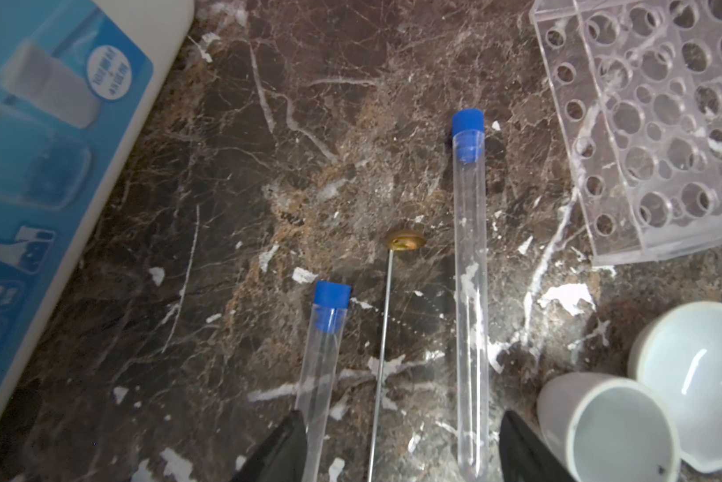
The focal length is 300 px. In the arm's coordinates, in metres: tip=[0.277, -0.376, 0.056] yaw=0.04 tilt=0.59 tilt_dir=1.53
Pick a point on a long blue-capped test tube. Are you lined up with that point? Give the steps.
Long blue-capped test tube: pixel (469, 292)
Going straight down, the gripper lands at: (393, 384)
Gap right in the picture ~ 0.038 m
Gap up in the picture ~ 0.041 m
Picture right, in the arm's axes = (cos(yaw), sin(yaw)) = (cos(0.04), sin(0.04)) = (0.999, 0.040)
Picture up, in the arm's axes = (-sin(yaw), cos(yaw)) = (-0.040, 0.999)
Move = gap right * picture right + gap up * picture up = 0.038 * (0.999, 0.040) + 0.041 * (-0.040, 0.999) = (0.036, 0.042) m
Goal = tip + move = (0.277, -0.376) + (0.036, 0.042) = (0.313, -0.334) m
Length of the move = sqrt(0.036**2 + 0.042**2) = 0.055 m
Lined up (within 0.02 m)? 0.055 >= 0.02, so no
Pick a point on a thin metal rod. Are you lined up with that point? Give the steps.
Thin metal rod: pixel (383, 343)
Going straight down, the gripper lands at: (393, 384)
Gap right in the picture ~ -0.004 m
Gap up in the picture ~ 0.019 m
Picture right, in the arm's axes = (cos(yaw), sin(yaw)) = (cos(0.04), sin(0.04)) = (0.999, 0.040)
Picture up, in the arm's axes = (-sin(yaw), cos(yaw)) = (-0.040, 0.999)
Move = gap right * picture right + gap up * picture up = -0.004 * (0.999, 0.040) + 0.019 * (-0.040, 0.999) = (-0.005, 0.019) m
Goal = tip + move = (0.277, -0.376) + (-0.005, 0.019) = (0.272, -0.357) m
Length of the move = sqrt((-0.005)**2 + 0.019**2) = 0.01965 m
Lined up (within 0.02 m)? 0.01965 < 0.02, so yes
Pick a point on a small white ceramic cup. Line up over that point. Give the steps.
Small white ceramic cup: pixel (607, 445)
Going straight down, the gripper lands at: (393, 384)
Gap right in the picture ~ 0.090 m
Gap up in the picture ~ -0.020 m
Picture right, in the arm's axes = (cos(yaw), sin(yaw)) = (cos(0.04), sin(0.04)) = (0.999, 0.040)
Picture up, in the arm's axes = (-sin(yaw), cos(yaw)) = (-0.040, 0.999)
Move = gap right * picture right + gap up * picture up = 0.090 * (0.999, 0.040) + (-0.020) * (-0.040, 0.999) = (0.091, -0.016) m
Goal = tip + move = (0.277, -0.376) + (0.091, -0.016) = (0.368, -0.392) m
Length of the move = sqrt(0.091**2 + (-0.016)**2) = 0.092 m
Lined up before moving (within 0.02 m)? 0.092 >= 0.02, so no
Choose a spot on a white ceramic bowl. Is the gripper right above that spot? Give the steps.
White ceramic bowl: pixel (712, 383)
Going straight down, the gripper lands at: (393, 384)
Gap right in the picture ~ 0.146 m
Gap up in the picture ~ 0.001 m
Picture right, in the arm's axes = (cos(yaw), sin(yaw)) = (cos(0.04), sin(0.04)) = (0.999, 0.040)
Picture up, in the arm's axes = (-sin(yaw), cos(yaw)) = (-0.040, 0.999)
Move = gap right * picture right + gap up * picture up = 0.146 * (0.999, 0.040) + 0.001 * (-0.040, 0.999) = (0.146, 0.007) m
Goal = tip + move = (0.277, -0.376) + (0.146, 0.007) = (0.423, -0.369) m
Length of the move = sqrt(0.146**2 + 0.007**2) = 0.146 m
Lined up (within 0.02 m)? 0.146 >= 0.02, so no
